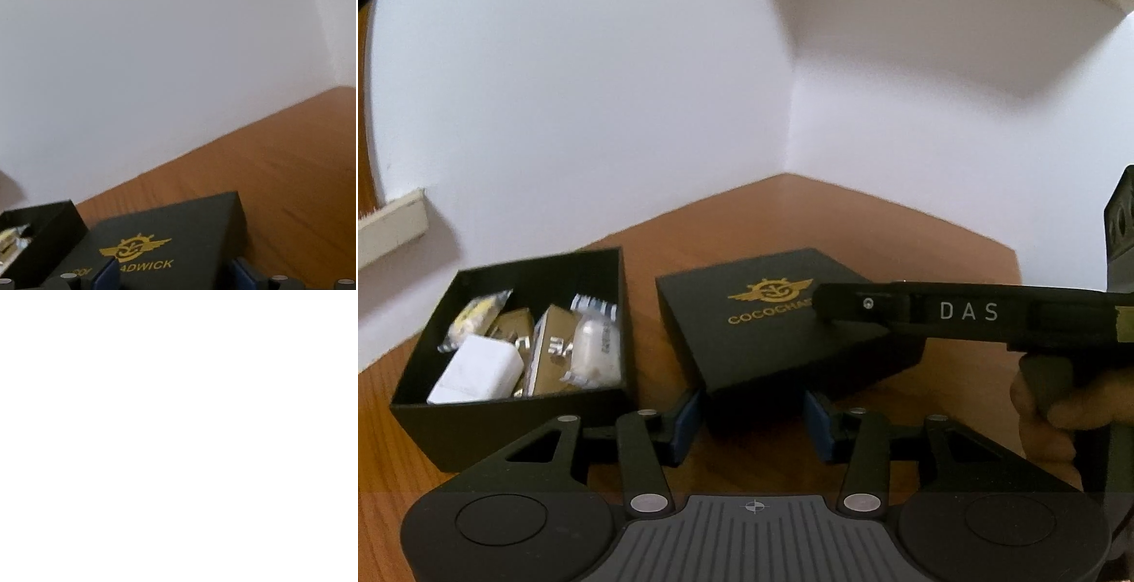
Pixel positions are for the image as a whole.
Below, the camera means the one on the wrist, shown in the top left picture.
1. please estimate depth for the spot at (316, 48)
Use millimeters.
466
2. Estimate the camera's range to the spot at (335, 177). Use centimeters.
24.6
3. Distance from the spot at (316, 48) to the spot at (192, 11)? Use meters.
0.224
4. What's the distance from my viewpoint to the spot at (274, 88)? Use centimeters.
46.0
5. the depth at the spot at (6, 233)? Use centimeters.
29.0
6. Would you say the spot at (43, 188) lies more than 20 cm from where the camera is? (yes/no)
yes
